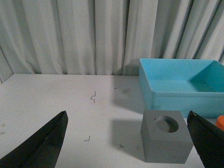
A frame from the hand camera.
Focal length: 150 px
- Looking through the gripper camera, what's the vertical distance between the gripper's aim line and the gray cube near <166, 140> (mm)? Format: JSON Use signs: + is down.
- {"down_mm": 176}
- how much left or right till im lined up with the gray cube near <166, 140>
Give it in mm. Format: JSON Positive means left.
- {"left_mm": -101}
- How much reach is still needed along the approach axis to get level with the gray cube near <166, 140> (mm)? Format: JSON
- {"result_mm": 115}
